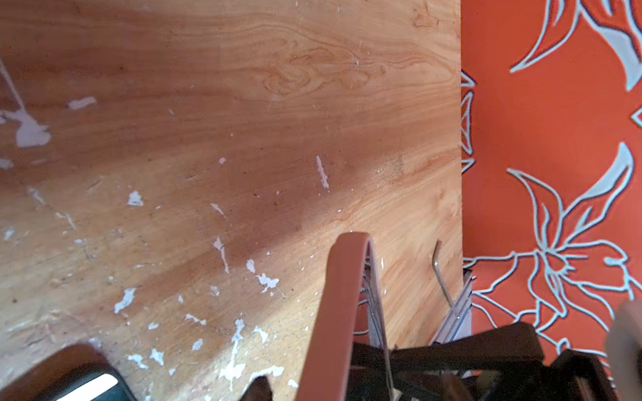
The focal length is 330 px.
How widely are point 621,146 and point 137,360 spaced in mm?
652

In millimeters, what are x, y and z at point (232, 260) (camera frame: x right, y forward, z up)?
(-54, 209, -35)

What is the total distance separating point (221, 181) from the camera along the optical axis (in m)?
0.199

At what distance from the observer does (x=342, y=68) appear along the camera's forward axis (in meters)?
0.278

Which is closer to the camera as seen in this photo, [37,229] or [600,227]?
[37,229]

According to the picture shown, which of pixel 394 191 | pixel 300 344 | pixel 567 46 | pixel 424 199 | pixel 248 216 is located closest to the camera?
pixel 248 216

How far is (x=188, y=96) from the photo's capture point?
181mm

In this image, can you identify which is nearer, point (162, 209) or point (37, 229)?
point (37, 229)

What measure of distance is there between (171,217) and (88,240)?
0.118ft

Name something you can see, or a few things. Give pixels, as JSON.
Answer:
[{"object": "case", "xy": [330, 328]}]

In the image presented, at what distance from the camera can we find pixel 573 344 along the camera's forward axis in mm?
584

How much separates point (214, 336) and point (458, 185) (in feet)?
1.546

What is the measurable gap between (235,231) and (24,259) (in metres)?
0.095

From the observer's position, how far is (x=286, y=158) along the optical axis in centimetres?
23.8

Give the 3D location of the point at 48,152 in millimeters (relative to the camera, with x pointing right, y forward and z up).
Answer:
(-107, 140, 18)

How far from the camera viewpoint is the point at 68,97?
14.3cm

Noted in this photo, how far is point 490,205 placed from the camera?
62.0 cm

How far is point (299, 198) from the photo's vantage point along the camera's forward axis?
0.818 ft
